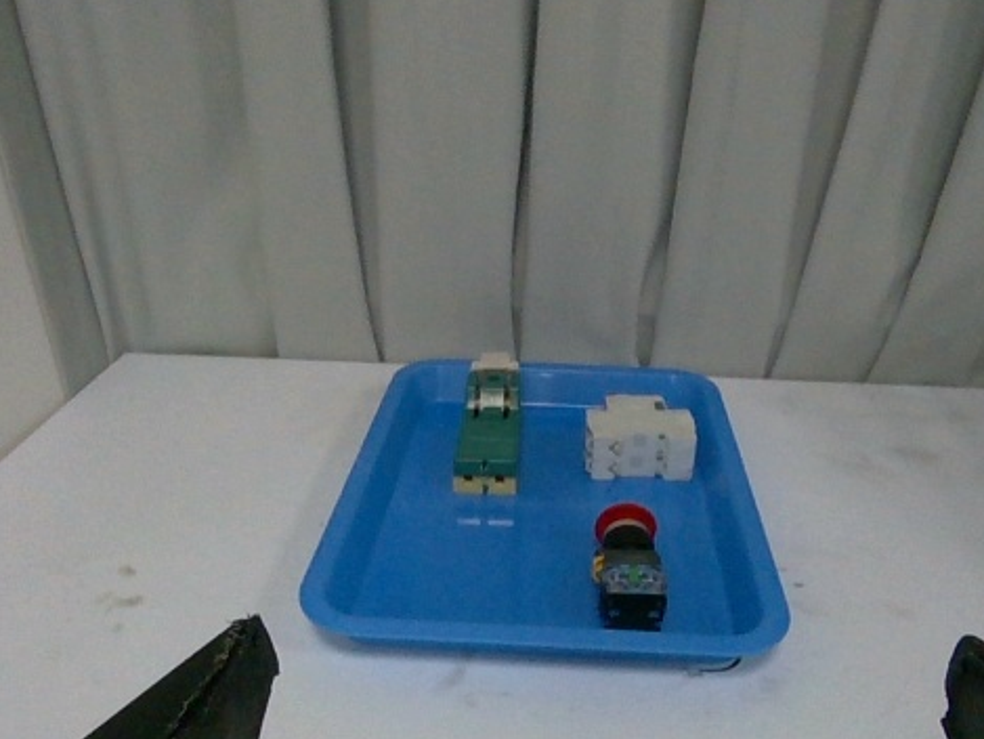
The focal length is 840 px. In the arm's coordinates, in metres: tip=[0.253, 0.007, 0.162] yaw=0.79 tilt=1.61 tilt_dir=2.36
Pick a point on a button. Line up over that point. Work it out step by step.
Button: pixel (630, 565)
Going straight down, the gripper lands: below the picture
Offset right in the picture ≈ 0.057 m
Offset up in the picture ≈ 0.305 m
Picture right, in the arm's axes = (cos(yaw), sin(yaw)) = (cos(0.79), sin(0.79)) = (0.704, 0.710)
Picture up, in the arm's axes = (-sin(yaw), cos(yaw)) = (-0.710, 0.704)
Move = offset right × picture right + offset up × picture up = 0.057 × (0.704, 0.710) + 0.305 × (-0.710, 0.704) = (-0.176, 0.255) m
Target = tip + move = (0.253, 0.007) + (-0.176, 0.255) = (0.077, 0.262) m
Distance to move = √((-0.176)² + 0.255²) = 0.310 m
Lined up before moving (within 0.02 m)? 0.310 ≥ 0.02, so no
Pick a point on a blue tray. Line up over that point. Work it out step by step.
Blue tray: pixel (418, 565)
Going straight down, the gripper lands: below the picture
Offset right in the picture ≈ -0.066 m
Offset up in the picture ≈ 0.346 m
Picture right, in the arm's axes = (cos(yaw), sin(yaw)) = (cos(0.79), sin(0.79)) = (0.704, 0.710)
Picture up, in the arm's axes = (-sin(yaw), cos(yaw)) = (-0.710, 0.704)
Move = offset right × picture right + offset up × picture up = -0.066 × (0.704, 0.710) + 0.346 × (-0.710, 0.704) = (-0.292, 0.197) m
Target = tip + move = (0.253, 0.007) + (-0.292, 0.197) = (-0.039, 0.204) m
Distance to move = √((-0.292)² + 0.197²) = 0.352 m
Lined up before moving (within 0.02 m)? 0.352 ≥ 0.02, so no
